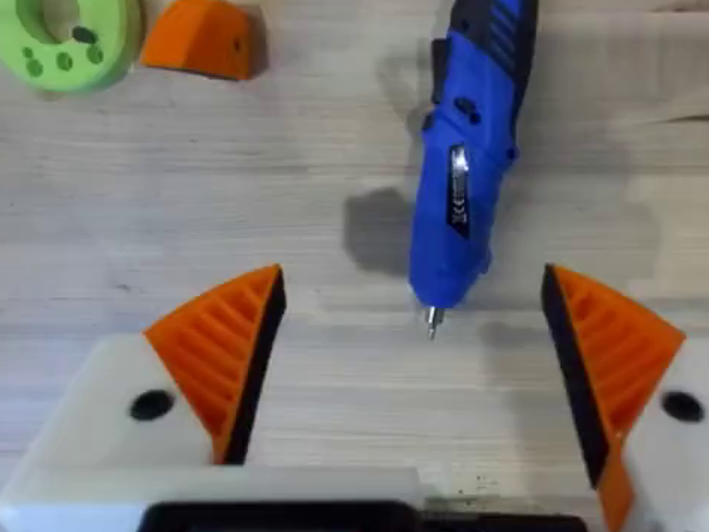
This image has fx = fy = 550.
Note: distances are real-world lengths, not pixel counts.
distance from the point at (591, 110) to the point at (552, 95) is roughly 0.025 metres
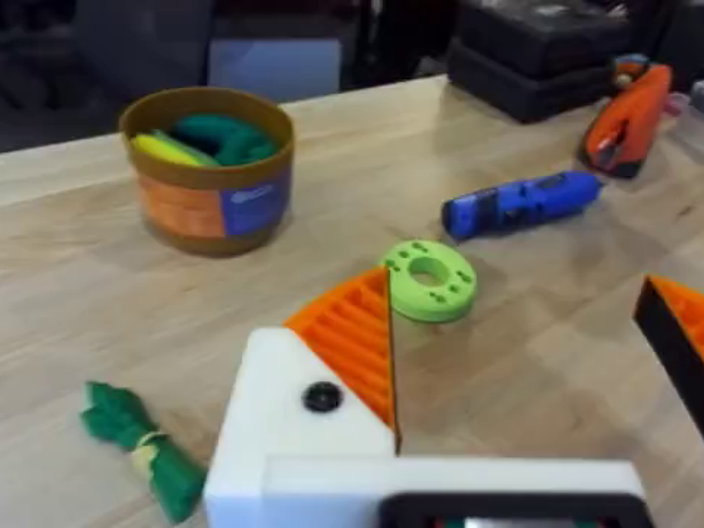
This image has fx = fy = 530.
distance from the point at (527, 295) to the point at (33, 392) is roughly 0.398 metres
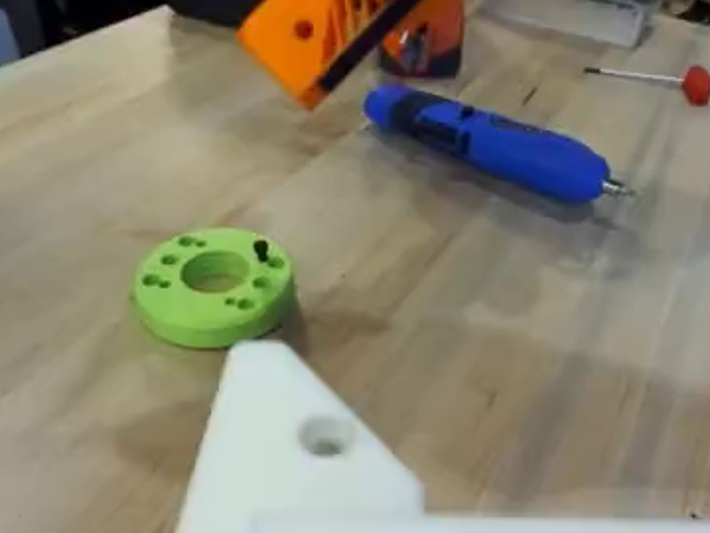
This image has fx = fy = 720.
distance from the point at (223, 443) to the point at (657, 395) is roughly 0.310 metres
